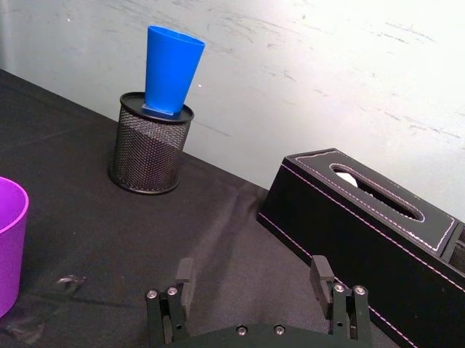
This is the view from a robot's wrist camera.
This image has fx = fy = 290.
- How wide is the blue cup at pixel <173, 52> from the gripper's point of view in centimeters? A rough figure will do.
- roughly 5 cm
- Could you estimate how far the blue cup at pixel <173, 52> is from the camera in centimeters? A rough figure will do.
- roughly 29 cm
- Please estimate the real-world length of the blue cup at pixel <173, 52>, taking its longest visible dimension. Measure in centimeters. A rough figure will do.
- roughly 9 cm
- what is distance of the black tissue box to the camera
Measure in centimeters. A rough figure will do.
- roughly 26 cm
